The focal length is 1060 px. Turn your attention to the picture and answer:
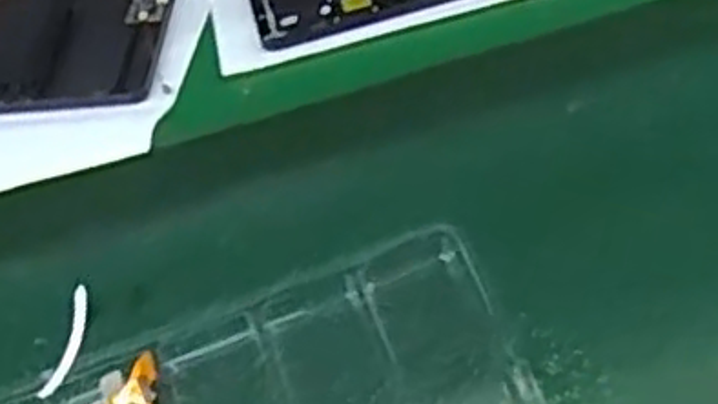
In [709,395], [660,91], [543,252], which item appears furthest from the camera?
[660,91]

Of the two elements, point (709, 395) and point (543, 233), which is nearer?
point (709, 395)

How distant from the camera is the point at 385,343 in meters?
0.425

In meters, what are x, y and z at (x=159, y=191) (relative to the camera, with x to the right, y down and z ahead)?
(-0.091, -0.005, 0.496)

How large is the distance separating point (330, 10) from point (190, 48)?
0.249 feet

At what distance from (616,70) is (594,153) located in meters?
0.052

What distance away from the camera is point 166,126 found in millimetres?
526

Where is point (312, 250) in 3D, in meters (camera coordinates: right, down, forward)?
(-0.019, 0.020, 0.456)

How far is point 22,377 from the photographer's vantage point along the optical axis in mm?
443

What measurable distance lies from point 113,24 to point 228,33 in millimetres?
67

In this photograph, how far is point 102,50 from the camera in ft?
1.874

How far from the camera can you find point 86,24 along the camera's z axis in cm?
58.9

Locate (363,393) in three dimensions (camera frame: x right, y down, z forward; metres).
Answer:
(0.002, 0.074, 0.414)

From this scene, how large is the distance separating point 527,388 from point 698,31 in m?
0.204

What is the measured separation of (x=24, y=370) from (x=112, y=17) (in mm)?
219

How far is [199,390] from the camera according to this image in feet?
1.393

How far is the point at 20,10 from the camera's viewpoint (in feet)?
2.003

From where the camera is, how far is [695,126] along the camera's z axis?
46.6 centimetres

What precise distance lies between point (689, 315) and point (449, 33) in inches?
7.55

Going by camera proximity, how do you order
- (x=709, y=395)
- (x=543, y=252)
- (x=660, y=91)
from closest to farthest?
1. (x=709, y=395)
2. (x=543, y=252)
3. (x=660, y=91)

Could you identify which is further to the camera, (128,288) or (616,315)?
(128,288)

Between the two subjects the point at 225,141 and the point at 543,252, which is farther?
the point at 225,141

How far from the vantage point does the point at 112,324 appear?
1.491 ft
